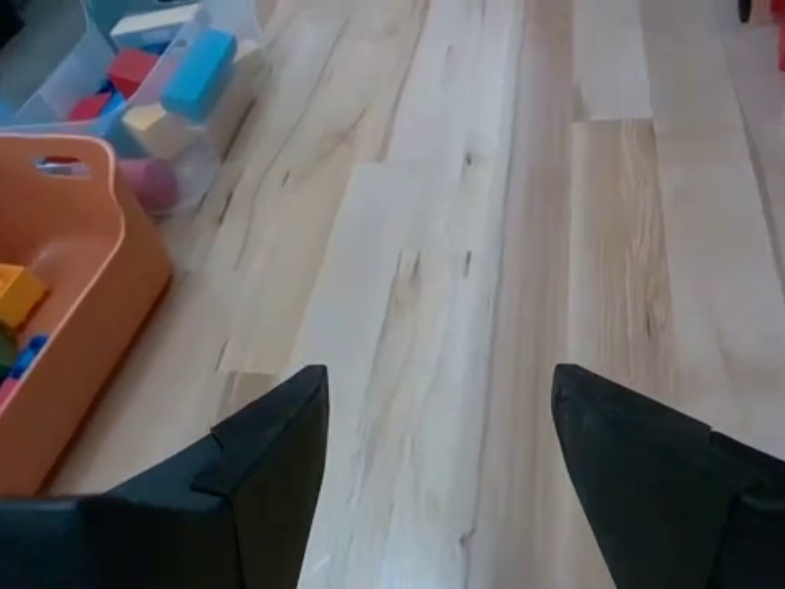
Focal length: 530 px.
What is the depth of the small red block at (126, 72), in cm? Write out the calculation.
Physical size ≈ 3.2 cm
Opposite edges: (116, 87), (142, 51)
Size in the image = √((142 − 116)² + (87 − 51)²) = 44 px
Depth = focal length × physical size / size in the image = 530 × 3.2 / 44 = 38.5 cm
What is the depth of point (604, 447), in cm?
8.5
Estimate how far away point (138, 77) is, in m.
0.362
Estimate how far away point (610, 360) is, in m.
0.225
